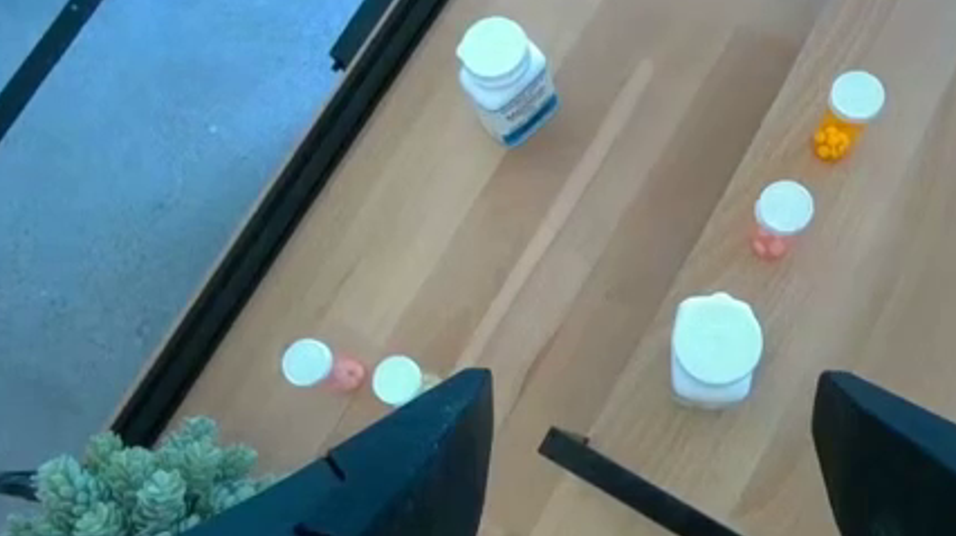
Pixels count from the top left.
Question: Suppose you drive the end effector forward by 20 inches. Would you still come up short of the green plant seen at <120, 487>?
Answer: No

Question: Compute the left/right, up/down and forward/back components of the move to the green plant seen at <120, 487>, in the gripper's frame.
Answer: Left: 23.3 centimetres, down: 15.1 centimetres, forward: 19.2 centimetres

